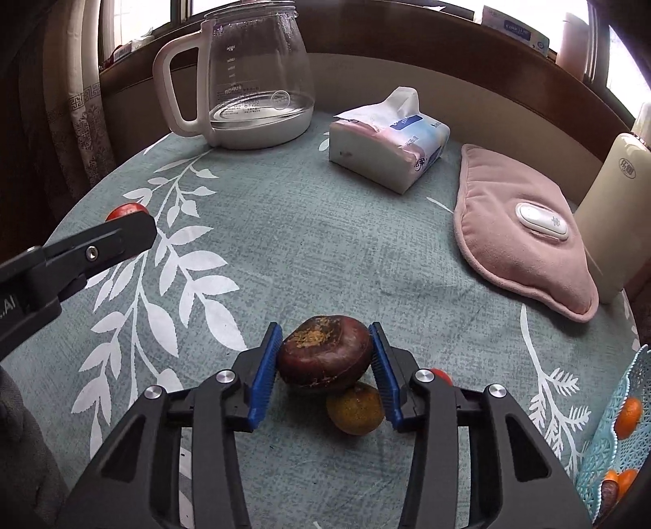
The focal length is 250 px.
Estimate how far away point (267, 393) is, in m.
0.085
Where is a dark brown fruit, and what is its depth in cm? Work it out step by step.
Pixel: (328, 351)
Edge pixels: (278, 354), (372, 352)
Span in the image = √((372 − 278)² + (354 − 352)²) = 94 px
Actual span ≈ 3.9 cm
Distance from the camera = focal length × actual span / span in the image = 250 × 3.9 / 94 = 10.4 cm
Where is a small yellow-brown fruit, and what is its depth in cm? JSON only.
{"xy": [356, 412], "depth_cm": 9.2}
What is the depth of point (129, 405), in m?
0.097
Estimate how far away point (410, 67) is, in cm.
28.6
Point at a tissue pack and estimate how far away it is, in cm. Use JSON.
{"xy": [387, 142], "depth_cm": 19.3}
